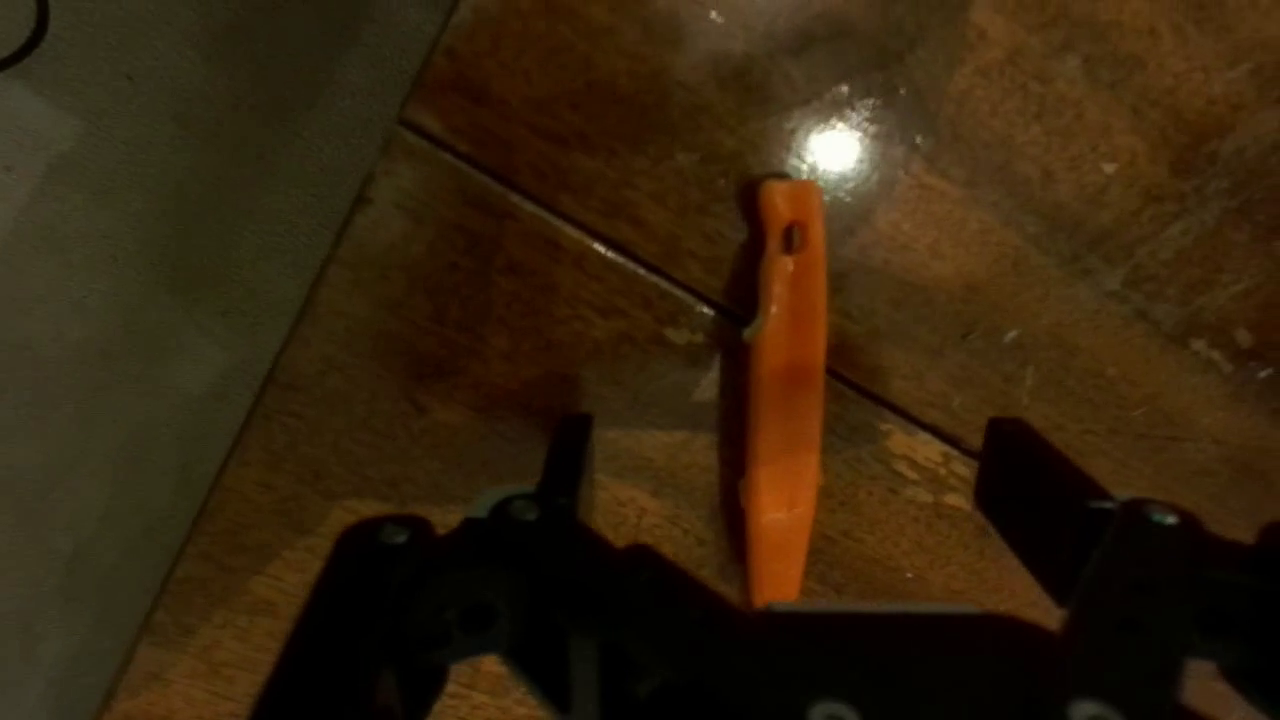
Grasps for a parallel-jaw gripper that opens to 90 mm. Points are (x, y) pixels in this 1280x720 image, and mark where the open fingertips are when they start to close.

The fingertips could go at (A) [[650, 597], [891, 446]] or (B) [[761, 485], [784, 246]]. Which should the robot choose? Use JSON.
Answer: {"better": "A", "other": "too_narrow"}

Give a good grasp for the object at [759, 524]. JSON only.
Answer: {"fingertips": [[690, 404], [848, 388]]}

